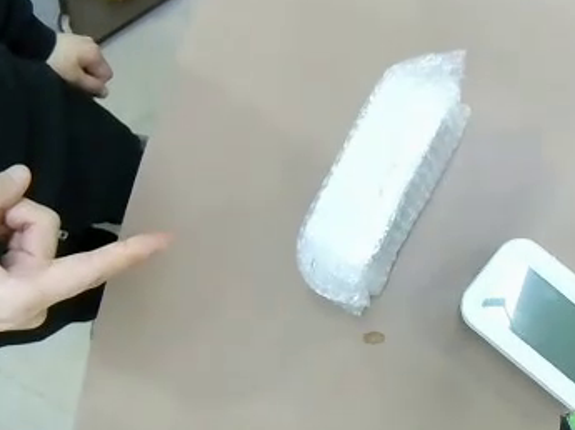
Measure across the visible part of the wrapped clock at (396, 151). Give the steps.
Actual span ≈ 16.8 cm
Endpoints: (321, 295), (449, 51)
Span in pixels = sqrt((449 - 321)^2 + (295 - 51)^2) = 276 px
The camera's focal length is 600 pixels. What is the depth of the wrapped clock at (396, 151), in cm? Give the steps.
Depth = focal length * actual span / span in pixels = 600 * 16.8 / 276 = 36.5 cm
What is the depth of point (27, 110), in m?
0.438
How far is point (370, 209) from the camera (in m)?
0.340
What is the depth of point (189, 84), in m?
0.427
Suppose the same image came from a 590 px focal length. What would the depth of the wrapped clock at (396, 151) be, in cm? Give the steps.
Depth = focal length * actual span / span in pixels = 590 * 16.8 / 276 = 35.9 cm
